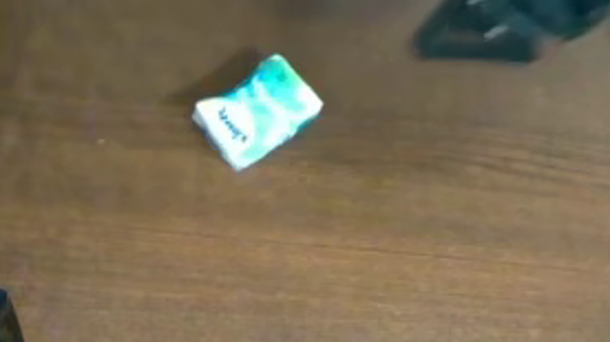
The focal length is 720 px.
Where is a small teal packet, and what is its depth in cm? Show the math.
Pixel: (257, 115)
Endpoints: (213, 141), (301, 82)
Apparent size = √((301 - 213)² + (141 - 82)²) = 106 px
Real size ≈ 7.3 cm
Depth = focal length · real size / apparent size = 720 · 7.3 / 106 = 49.6 cm
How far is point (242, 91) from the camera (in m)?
0.49
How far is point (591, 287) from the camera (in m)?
0.52
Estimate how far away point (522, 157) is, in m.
0.56
